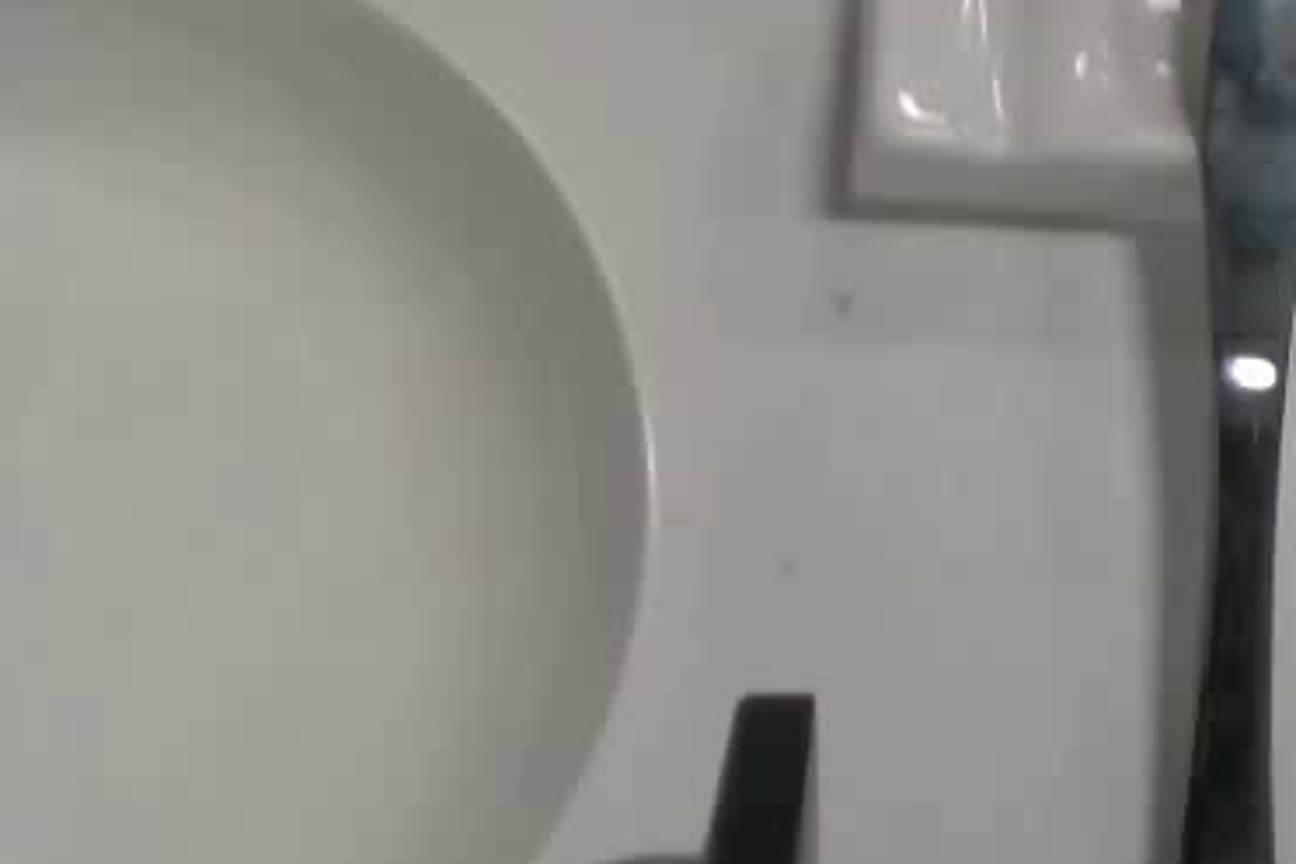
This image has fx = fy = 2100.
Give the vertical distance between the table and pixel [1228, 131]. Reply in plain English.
Measured up from the table, pixel [1228, 131] is at 2.3 cm.
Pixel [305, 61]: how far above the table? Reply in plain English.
Pixel [305, 61] is 1.9 cm above the table.
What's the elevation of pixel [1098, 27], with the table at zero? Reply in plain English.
Pixel [1098, 27] is 1.8 cm above the table.
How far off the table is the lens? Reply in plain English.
The camera is 32.8 cm above the table.
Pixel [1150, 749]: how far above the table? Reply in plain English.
Measured up from the table, pixel [1150, 749] is at 0.0 cm.
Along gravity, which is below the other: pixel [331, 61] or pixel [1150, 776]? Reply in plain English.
The one that's lower is pixel [1150, 776].
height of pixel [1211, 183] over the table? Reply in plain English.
Relative to the table, the height of pixel [1211, 183] is 2.0 cm.
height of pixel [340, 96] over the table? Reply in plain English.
Pixel [340, 96] is 1.7 cm above the table.
